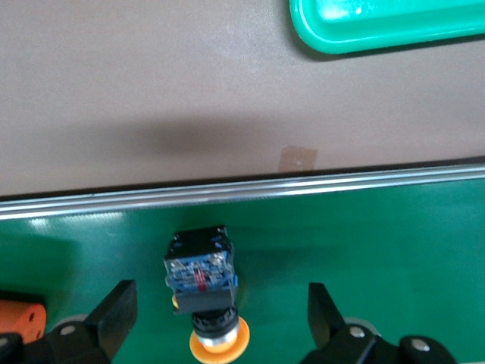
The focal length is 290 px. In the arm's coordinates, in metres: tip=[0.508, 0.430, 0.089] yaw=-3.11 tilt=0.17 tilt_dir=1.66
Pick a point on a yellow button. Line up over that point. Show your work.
Yellow button: at (202, 291)
Spot straight below the gripper: (226, 263)
Error right in the image ≈ -0.017 m
Error up in the image ≈ -0.020 m
Image right, in the arm's axes = (cos(yaw), sin(yaw)) = (cos(-3.11), sin(-3.11)) = (-1.000, -0.032)
Image up, in the arm's axes = (-sin(yaw), cos(yaw)) = (0.032, -1.000)
Move = error right × image right + error up × image up = -0.017 × (-1.000, -0.032) + (-0.020) × (0.032, -1.000) = (0.016, 0.021) m
Target = tip + move = (0.508, 0.430) + (0.016, 0.021) = (0.524, 0.451) m
Distance to move = √(0.016² + 0.021²) = 0.026 m
Lined up before the move (within 0.02 m)? 0.026 ≥ 0.02, so no
